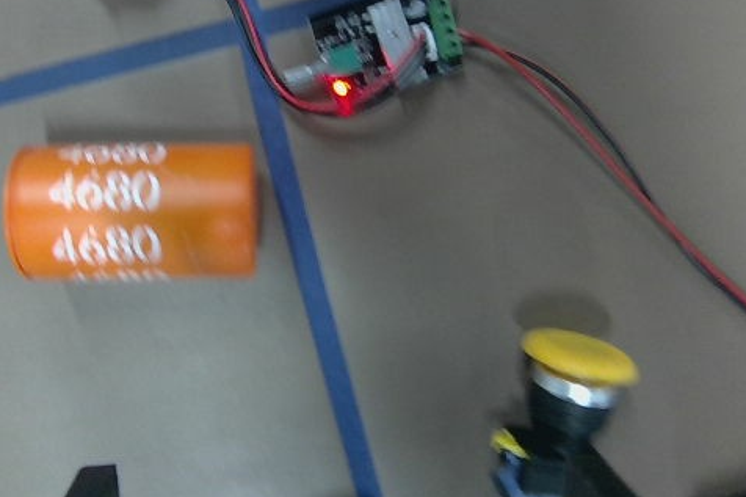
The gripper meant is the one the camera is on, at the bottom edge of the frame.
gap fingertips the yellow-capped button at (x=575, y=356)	13.3 centimeters
